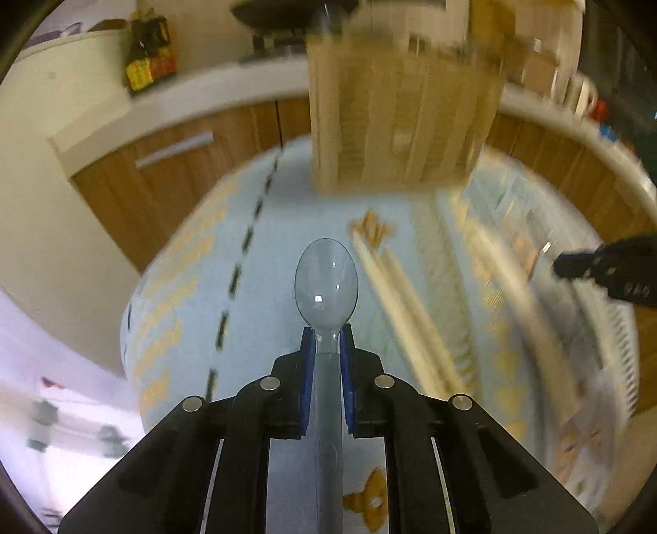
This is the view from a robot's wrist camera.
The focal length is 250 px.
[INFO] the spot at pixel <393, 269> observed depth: 7.4 inches
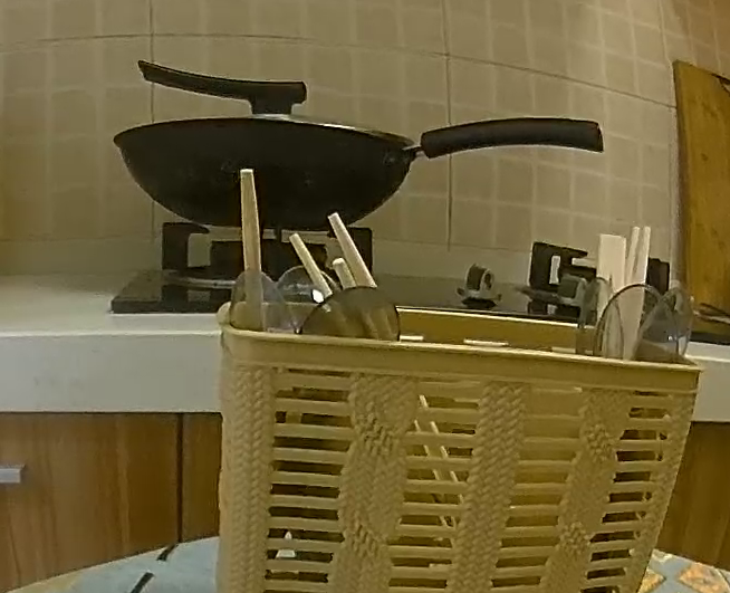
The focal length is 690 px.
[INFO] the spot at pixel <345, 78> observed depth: 40.3 inches
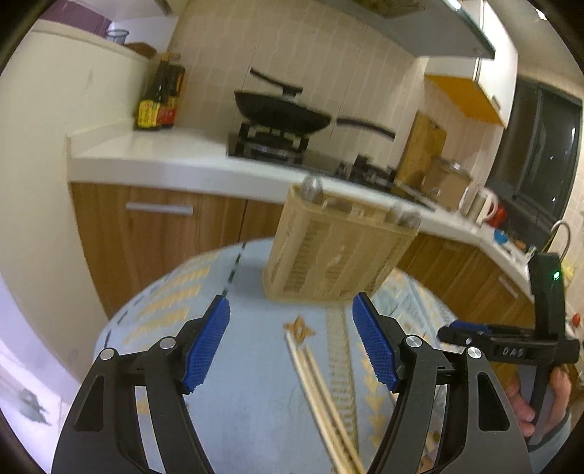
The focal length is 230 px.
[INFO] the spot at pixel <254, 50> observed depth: 26.1 inches
